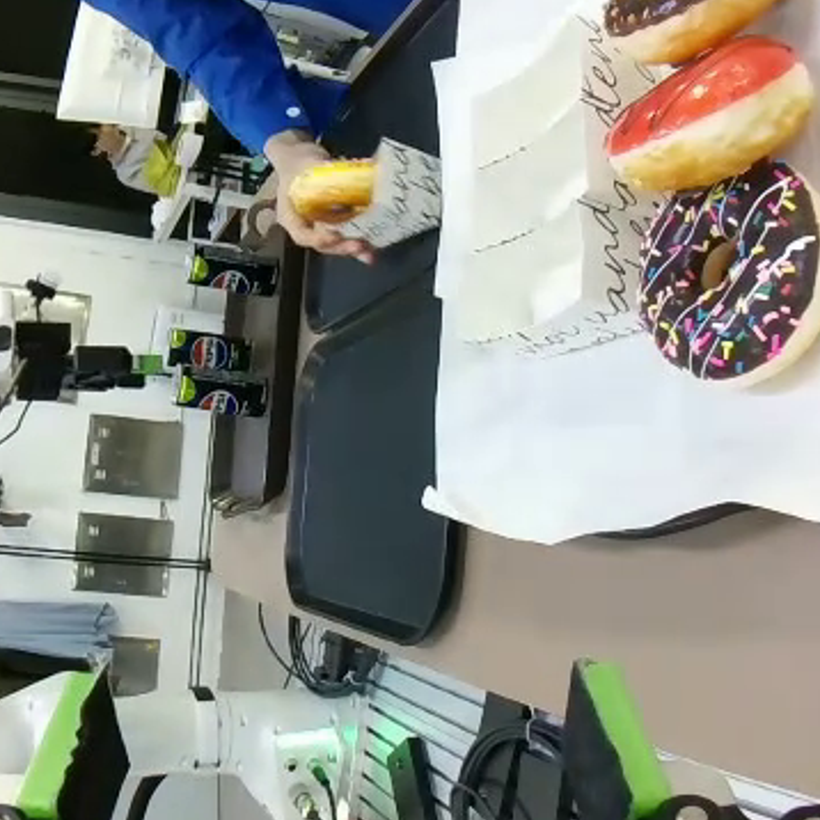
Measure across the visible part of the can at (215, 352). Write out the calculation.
True span ≈ 11.0 cm
Edge pixels: (169, 347), (251, 357)
Apparent span = √((251 − 169)² + (357 − 347)²) = 83 px
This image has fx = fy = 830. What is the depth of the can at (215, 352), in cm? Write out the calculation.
Depth = focal length × true span ÷ apparent span = 830 × 11.0 ÷ 83 = 110.0 cm
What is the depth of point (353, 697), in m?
1.024
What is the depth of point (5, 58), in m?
3.975
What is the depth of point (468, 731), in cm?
77.7
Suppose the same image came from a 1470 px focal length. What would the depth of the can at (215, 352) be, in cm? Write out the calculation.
Depth = focal length × true span ÷ apparent span = 1470 × 11.0 ÷ 83 = 194.8 cm
